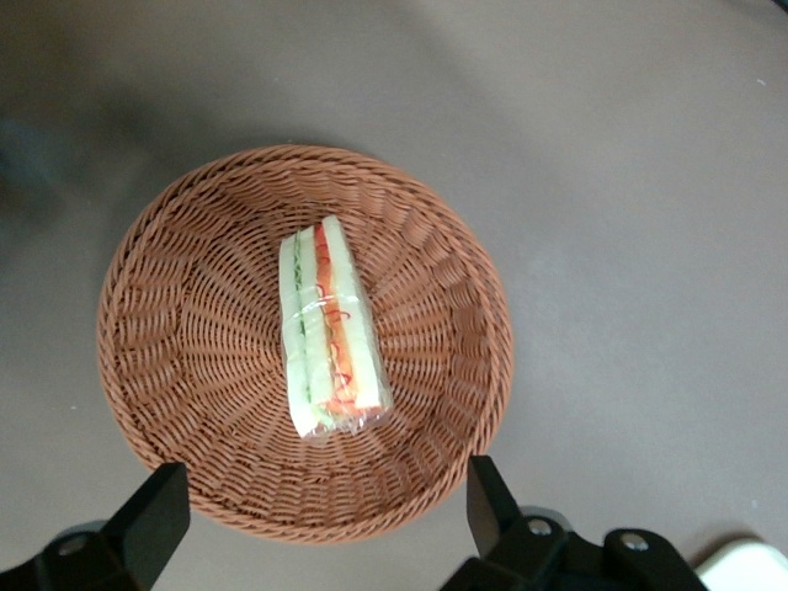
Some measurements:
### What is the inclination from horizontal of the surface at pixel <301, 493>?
around 58 degrees

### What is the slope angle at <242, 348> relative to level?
around 3 degrees

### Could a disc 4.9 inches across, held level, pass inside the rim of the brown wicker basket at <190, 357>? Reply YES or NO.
YES

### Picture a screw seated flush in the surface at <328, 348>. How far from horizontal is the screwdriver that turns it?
around 43 degrees

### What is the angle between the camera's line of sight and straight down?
around 11 degrees

